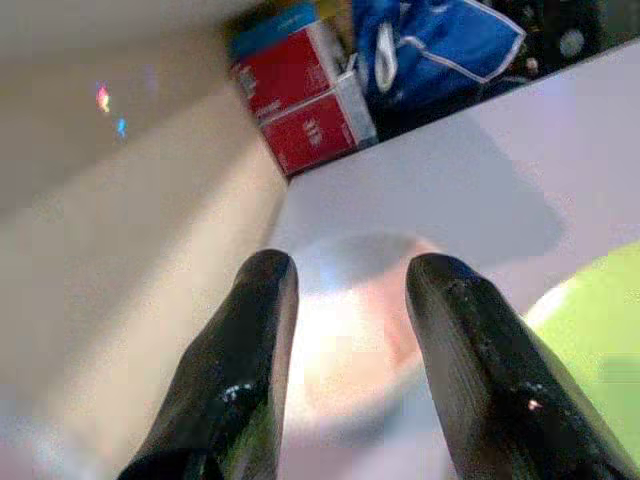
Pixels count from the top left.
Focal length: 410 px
Is pixel (152, 347) nearer than 100 millimetres to the camera or not? Yes or no?
=> no
Report the depth value at pixel (362, 72). Tell me briefly.
=> It's roughly 672 millimetres from the lens.
Straight-line distance, pixel (362, 72) to pixel (104, 188)? Tell me briefly.
=> Estimated: 482 millimetres.
